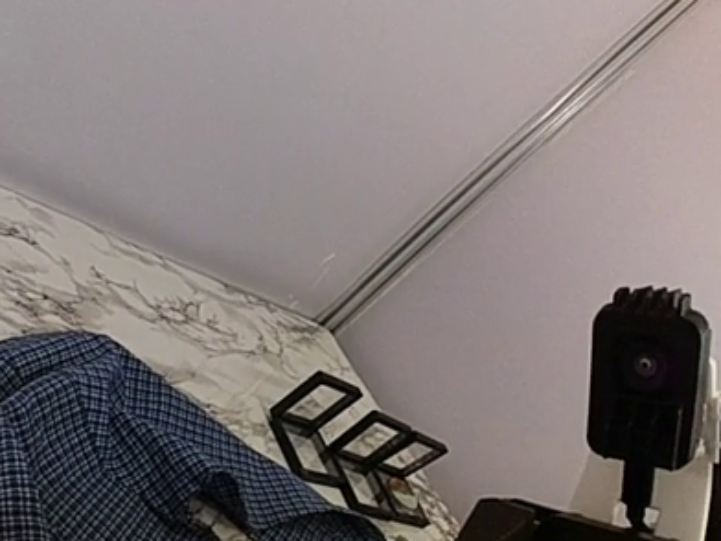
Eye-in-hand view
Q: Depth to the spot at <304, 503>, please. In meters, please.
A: 0.471 meters
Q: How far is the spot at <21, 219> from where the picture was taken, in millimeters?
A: 492 millimeters
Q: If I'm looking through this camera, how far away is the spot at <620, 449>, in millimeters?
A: 175 millimeters
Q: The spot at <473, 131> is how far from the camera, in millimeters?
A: 862 millimeters
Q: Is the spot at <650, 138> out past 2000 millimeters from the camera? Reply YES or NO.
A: NO
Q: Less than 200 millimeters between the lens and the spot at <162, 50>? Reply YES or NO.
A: NO
